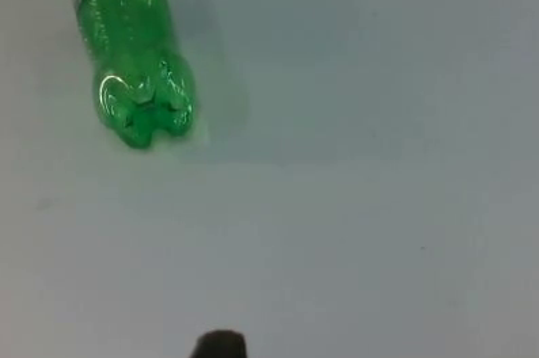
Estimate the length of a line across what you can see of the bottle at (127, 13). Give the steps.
Real size: about 5.6 cm
Edge pixels: (80, 29), (165, 1)
Size in pixels = sqrt((165 - 80)^2 + (29 - 1)^2) = 89 px
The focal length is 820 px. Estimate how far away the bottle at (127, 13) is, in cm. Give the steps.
Depth = focal length * real size / size in pixels = 820 * 5.6 / 89 = 51.6 cm
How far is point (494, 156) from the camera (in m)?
0.50
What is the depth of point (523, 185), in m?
0.49
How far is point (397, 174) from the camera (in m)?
0.49
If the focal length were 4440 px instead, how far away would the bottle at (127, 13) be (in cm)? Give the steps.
Depth = focal length * real size / size in pixels = 4440 * 5.6 / 89 = 279.4 cm
